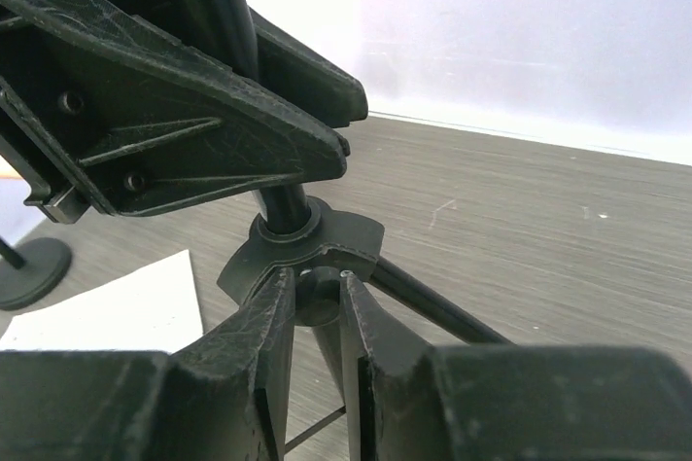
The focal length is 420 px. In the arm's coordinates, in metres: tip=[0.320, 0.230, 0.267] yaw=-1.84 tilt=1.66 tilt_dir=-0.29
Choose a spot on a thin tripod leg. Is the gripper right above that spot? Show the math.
Thin tripod leg: at (391, 278)
Where the gripper would land: (315, 283)
Error right in the picture ~ 0.027 m
Error up in the picture ~ 0.013 m
Picture right, in the arm's axes = (cos(yaw), sin(yaw)) = (cos(-1.84), sin(-1.84)) = (-0.266, -0.964)
Picture up, in the arm's axes = (-sin(yaw), cos(yaw)) = (0.964, -0.266)
Move = error right * picture right + error up * picture up = 0.027 * (-0.266, -0.964) + 0.013 * (0.964, -0.266) = (0.005, -0.029) m
Target = tip + move = (0.320, 0.230) + (0.005, -0.029) = (0.325, 0.201) m
Distance to move = sqrt(0.005**2 + (-0.029)**2) = 0.029 m
Lined up (within 0.02 m)? 0.029 >= 0.02, so no
